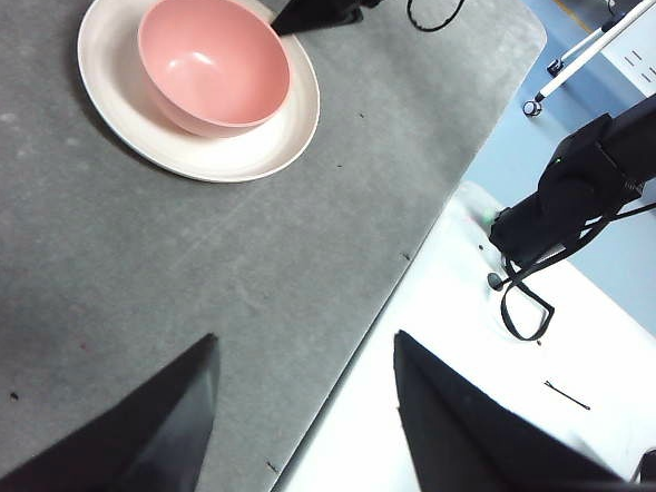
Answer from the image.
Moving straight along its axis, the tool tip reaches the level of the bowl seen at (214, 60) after 14.7 in.
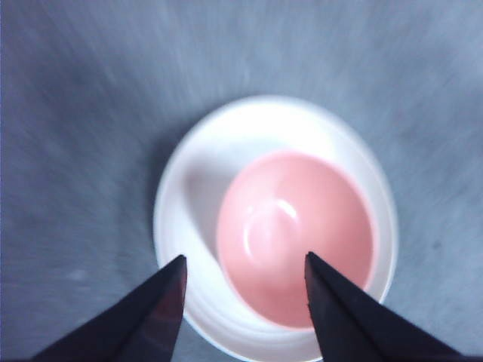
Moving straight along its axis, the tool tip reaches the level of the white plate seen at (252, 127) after 7.1 in.
